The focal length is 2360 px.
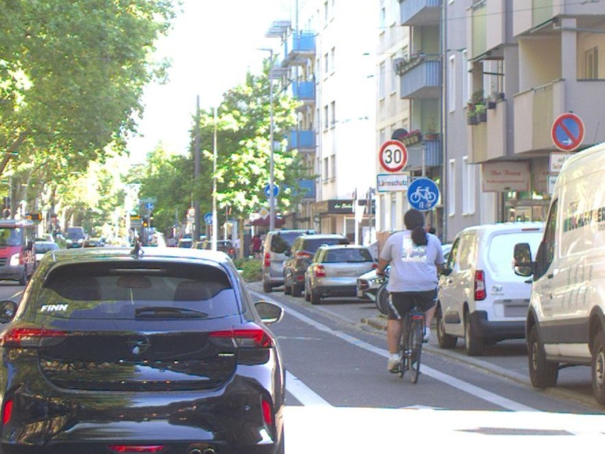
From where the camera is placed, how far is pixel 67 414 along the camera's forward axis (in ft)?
41.7

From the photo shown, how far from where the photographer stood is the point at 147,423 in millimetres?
12548

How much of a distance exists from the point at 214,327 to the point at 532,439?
19.7 ft

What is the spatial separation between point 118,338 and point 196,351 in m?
0.43

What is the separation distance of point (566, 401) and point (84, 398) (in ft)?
36.9

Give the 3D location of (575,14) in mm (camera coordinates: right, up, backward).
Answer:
(5937, 4577, -51779)

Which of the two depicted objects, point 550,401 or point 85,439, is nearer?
point 85,439

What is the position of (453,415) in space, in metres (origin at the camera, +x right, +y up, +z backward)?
(1.33, -1.65, -20.89)

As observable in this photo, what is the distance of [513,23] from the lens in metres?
60.5

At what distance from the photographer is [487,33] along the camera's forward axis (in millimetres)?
74158

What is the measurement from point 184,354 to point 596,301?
10.9 m

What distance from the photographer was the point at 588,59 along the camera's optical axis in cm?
5149

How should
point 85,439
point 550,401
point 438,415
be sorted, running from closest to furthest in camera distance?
1. point 85,439
2. point 438,415
3. point 550,401

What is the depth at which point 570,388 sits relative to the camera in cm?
2523

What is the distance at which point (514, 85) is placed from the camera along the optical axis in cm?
6855

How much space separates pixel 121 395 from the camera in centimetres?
1260

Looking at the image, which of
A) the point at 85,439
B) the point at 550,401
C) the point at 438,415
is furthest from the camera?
the point at 550,401

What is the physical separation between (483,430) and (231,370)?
6578 mm

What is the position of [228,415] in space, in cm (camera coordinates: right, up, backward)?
(-40, -102, -1283)

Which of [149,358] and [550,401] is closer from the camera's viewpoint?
[149,358]

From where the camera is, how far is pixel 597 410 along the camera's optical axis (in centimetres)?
2208

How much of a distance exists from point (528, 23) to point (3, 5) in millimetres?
20943

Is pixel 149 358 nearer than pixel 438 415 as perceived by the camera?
Yes
